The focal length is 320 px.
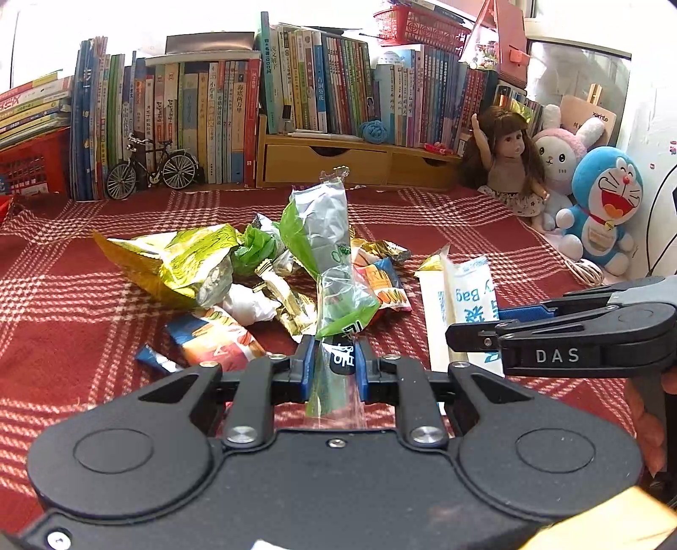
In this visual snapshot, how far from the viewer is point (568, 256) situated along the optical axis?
47.2cm

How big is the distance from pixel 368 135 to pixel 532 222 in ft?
1.303

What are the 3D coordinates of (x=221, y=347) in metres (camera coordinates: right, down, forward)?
(-0.073, 0.051, 0.188)

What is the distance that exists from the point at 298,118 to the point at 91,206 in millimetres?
416

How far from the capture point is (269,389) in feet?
0.266

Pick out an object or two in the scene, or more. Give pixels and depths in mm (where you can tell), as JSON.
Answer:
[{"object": "doll", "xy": [507, 156], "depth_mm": 563}, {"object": "yellow-green foil bag", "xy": [169, 262], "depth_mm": 218}, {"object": "wooden drawer shelf", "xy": [350, 160], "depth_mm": 578}, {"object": "model bicycle", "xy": [150, 169], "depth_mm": 475}, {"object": "red crate", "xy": [30, 165]}]

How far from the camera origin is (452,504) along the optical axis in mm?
39

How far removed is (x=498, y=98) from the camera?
59.0cm

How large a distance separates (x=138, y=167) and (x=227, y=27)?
11.97 inches

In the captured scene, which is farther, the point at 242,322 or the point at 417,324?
the point at 417,324

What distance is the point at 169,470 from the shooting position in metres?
0.043

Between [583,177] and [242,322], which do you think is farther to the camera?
[583,177]

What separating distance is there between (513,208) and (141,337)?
70.7 centimetres

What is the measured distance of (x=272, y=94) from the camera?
513mm

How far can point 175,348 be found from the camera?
0.211 metres

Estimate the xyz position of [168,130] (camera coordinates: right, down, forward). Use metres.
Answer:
(-0.301, -0.244, 0.468)

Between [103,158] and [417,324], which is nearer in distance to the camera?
[417,324]

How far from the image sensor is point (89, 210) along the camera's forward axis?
382 mm
